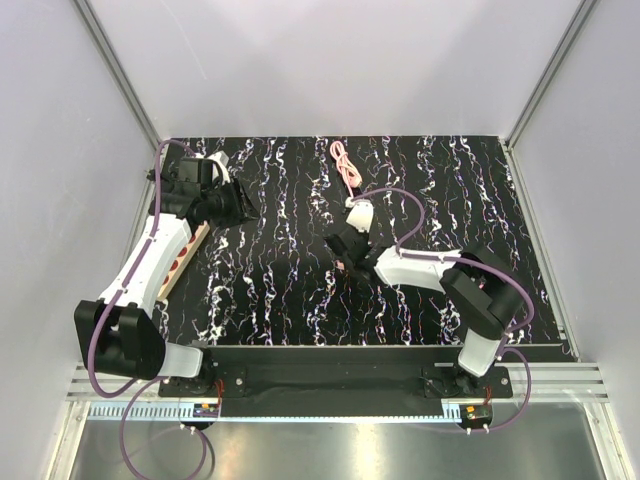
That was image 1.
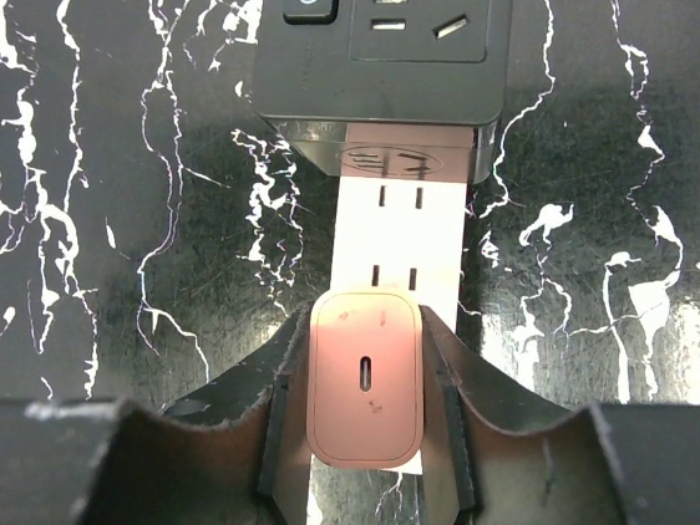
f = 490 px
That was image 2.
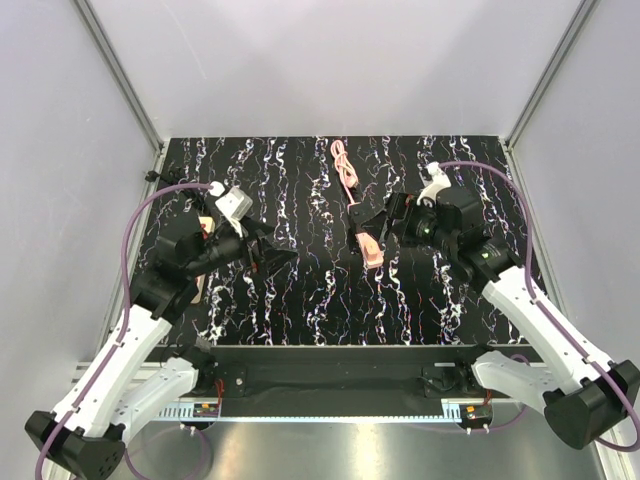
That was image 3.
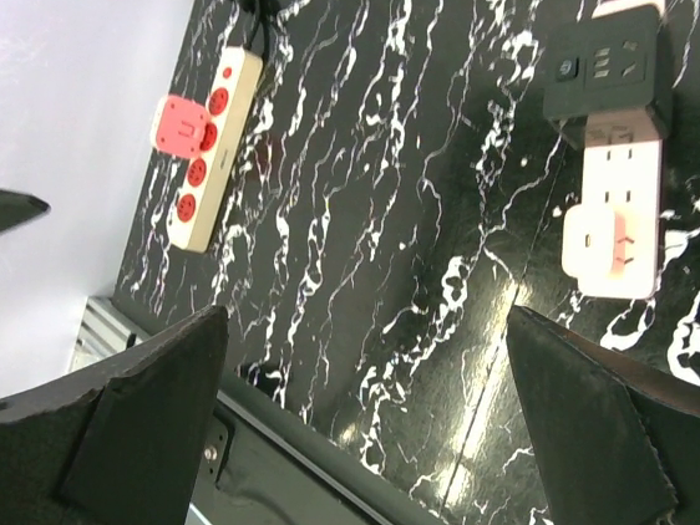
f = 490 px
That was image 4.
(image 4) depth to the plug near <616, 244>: 27.0 centimeters
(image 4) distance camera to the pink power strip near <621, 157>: 30.5 centimeters
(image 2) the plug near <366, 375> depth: 12.0 centimeters
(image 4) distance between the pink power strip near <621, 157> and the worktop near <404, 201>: 18.6 centimeters
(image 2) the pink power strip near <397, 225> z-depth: 16.6 centimeters
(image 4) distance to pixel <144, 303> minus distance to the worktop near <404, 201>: 25.6 centimeters
